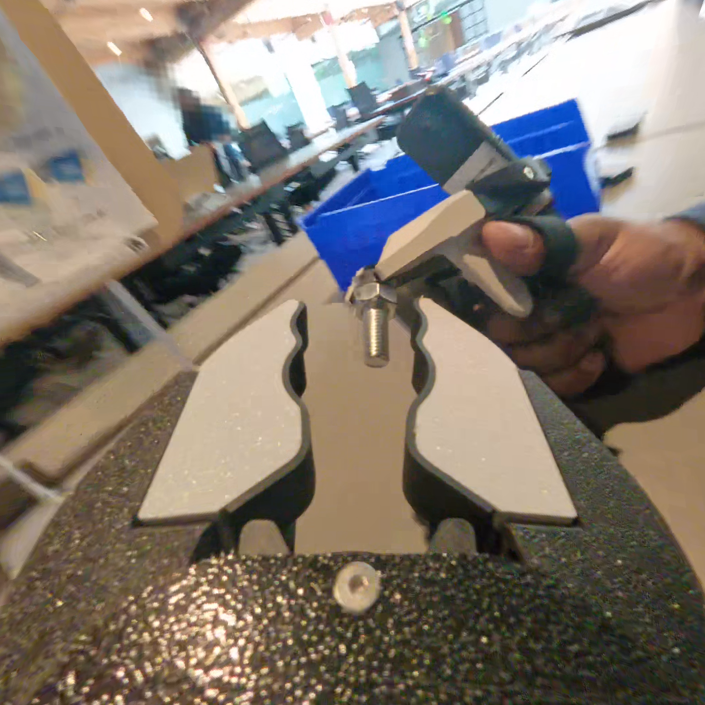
the surface at (88, 439) rearward offset from the surface at (62, 134)	11.4 cm
the surface at (270, 215) rearward offset from the surface at (467, 262)	234.6 cm
the surface at (262, 246) rearward offset from the surface at (639, 99)	359.8 cm
